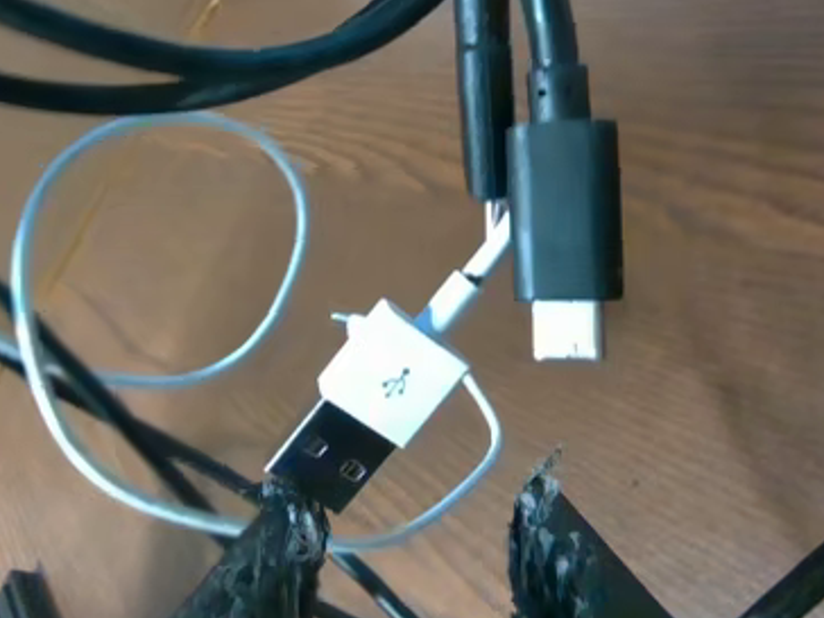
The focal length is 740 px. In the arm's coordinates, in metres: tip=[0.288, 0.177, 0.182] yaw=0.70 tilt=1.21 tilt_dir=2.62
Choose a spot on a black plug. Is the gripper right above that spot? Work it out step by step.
Black plug: pixel (564, 218)
Going straight down, the gripper lands: below the image
Error right in the image ~ 0.030 m
Error up in the image ~ 0.040 m
Image right, in the arm's axes = (cos(yaw), sin(yaw)) = (cos(0.70), sin(0.70)) = (0.765, 0.644)
Image up, in the arm's axes = (-sin(yaw), cos(yaw)) = (-0.644, 0.765)
Move = error right * image right + error up * image up = 0.030 * (0.765, 0.644) + 0.040 * (-0.644, 0.765) = (-0.003, 0.050) m
Goal = tip + move = (0.288, 0.177) + (-0.003, 0.050) = (0.285, 0.227) m
Length of the move = sqrt((-0.003)**2 + 0.050**2) = 0.050 m
Lined up (within 0.02 m)? 0.050 >= 0.02, so no
